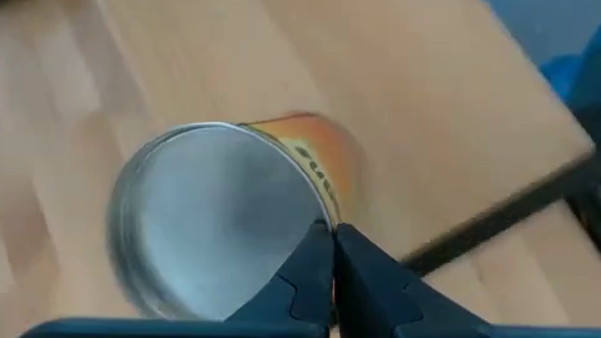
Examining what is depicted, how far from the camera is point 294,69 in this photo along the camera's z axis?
9.23 inches

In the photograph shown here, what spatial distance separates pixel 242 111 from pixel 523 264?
267 millimetres

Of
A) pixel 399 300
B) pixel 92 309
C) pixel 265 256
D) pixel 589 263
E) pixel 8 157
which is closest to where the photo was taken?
pixel 399 300

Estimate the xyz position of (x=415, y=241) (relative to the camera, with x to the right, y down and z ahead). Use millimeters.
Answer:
(58, 37, 207)

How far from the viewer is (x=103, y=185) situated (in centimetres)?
39.0

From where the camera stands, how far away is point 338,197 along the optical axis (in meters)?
0.131

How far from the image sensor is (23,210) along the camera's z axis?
394 millimetres

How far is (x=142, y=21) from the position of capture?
25.2 centimetres

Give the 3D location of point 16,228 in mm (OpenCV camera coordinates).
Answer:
(-279, 58, 390)

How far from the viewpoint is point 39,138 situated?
1.340ft

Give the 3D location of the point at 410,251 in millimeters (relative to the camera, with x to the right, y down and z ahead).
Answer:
(55, 42, 206)

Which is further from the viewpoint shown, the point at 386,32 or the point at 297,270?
the point at 386,32

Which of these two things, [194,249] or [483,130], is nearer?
[194,249]

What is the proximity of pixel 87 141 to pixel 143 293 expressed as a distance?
33.0 centimetres

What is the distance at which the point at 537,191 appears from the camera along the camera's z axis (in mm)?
176

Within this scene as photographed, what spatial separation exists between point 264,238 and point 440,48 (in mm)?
162

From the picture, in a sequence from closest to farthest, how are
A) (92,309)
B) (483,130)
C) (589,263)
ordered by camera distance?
1. (483,130)
2. (589,263)
3. (92,309)

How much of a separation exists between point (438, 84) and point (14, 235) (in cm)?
40.7

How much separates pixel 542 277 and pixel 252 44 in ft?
0.967

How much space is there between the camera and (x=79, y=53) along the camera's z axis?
0.425 m

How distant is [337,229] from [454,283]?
279 millimetres

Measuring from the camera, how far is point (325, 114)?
8.90 inches

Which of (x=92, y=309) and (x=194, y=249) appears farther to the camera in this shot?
(x=92, y=309)
